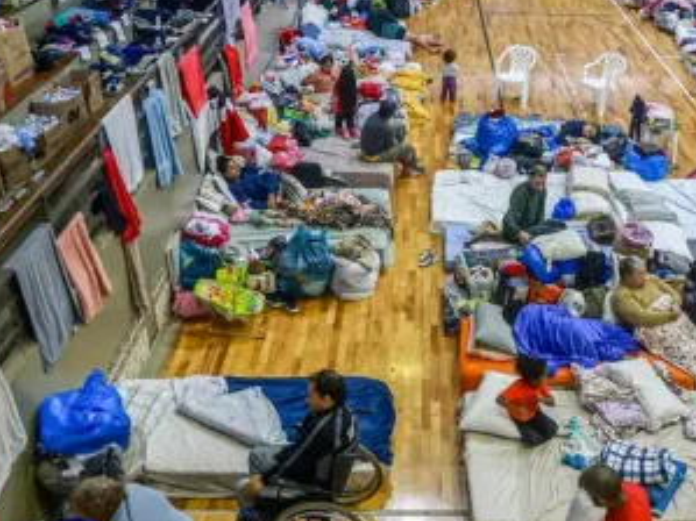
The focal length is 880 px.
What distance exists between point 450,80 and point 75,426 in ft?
28.9

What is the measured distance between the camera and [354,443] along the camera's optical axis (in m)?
5.19

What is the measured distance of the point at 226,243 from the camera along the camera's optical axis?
27.3 feet

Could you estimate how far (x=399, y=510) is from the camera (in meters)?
5.69

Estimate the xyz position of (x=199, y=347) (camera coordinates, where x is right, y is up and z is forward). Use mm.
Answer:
(-1200, -737, 7499)

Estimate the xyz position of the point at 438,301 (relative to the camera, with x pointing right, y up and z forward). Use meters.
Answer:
(0.85, -0.38, 8.04)

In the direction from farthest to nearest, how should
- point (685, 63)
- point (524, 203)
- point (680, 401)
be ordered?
point (685, 63) → point (524, 203) → point (680, 401)

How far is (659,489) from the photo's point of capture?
17.9 feet

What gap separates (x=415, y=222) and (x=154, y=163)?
2.92 metres

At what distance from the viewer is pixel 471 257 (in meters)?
8.32

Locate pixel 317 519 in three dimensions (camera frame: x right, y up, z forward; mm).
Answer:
(-168, -1575, 5321)

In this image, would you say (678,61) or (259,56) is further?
(678,61)

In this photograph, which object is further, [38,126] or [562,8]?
[562,8]

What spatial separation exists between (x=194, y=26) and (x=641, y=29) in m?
10.9

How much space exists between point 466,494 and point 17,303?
2996mm

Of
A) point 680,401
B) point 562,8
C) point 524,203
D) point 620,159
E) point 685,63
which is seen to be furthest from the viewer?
point 562,8

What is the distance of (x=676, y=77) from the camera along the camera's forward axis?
1417 cm

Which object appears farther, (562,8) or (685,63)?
(562,8)

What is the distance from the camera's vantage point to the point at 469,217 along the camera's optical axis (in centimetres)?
923

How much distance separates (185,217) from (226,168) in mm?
1139

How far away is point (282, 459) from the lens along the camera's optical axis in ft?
16.6

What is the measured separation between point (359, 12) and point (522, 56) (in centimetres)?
417

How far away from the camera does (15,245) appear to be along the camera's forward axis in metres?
5.33
